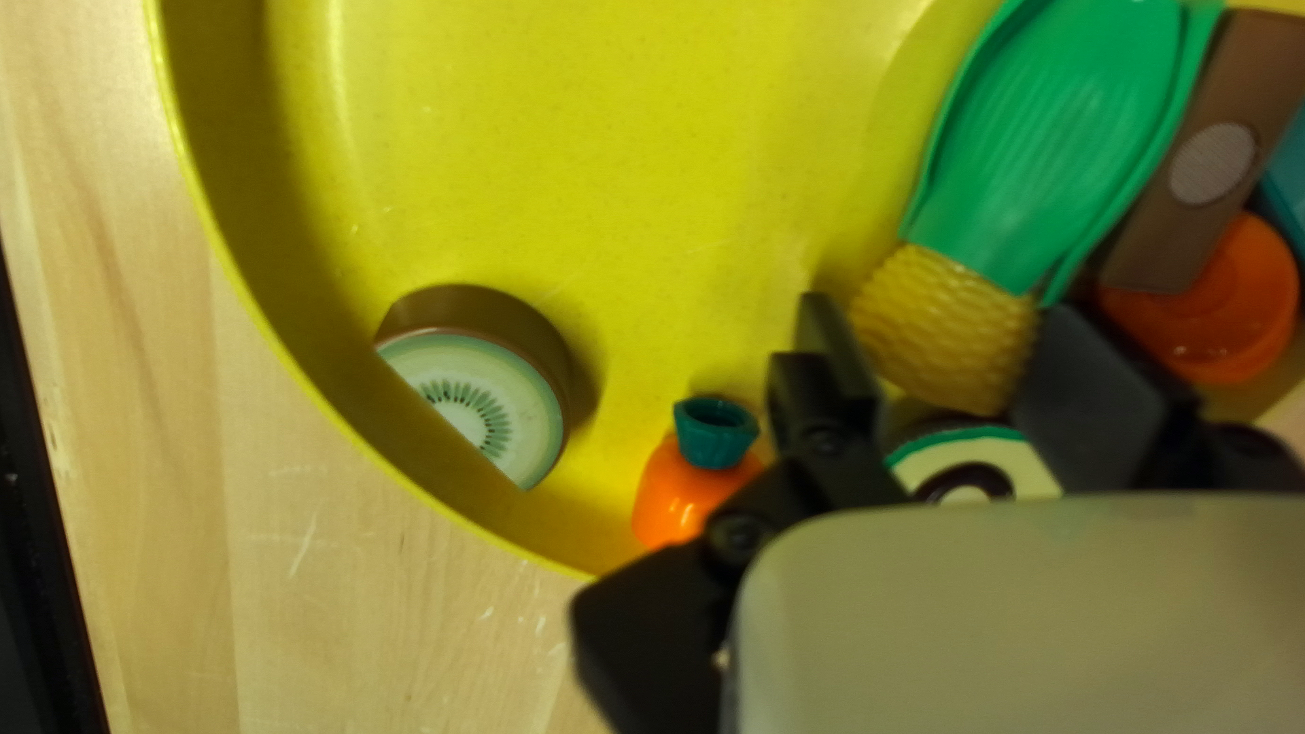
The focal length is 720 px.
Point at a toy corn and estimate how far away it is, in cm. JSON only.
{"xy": [944, 325], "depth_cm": 14.6}
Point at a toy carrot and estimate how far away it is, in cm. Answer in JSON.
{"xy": [693, 497], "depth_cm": 16.8}
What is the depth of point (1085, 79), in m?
0.12
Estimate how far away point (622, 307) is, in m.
0.17
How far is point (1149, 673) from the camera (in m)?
0.06
